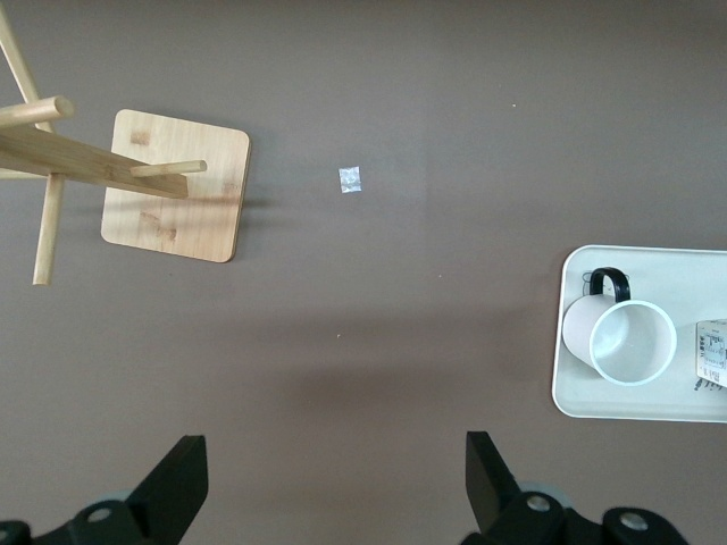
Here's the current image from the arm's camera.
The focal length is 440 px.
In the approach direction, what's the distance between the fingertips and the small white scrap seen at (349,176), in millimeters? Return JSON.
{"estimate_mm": 389}
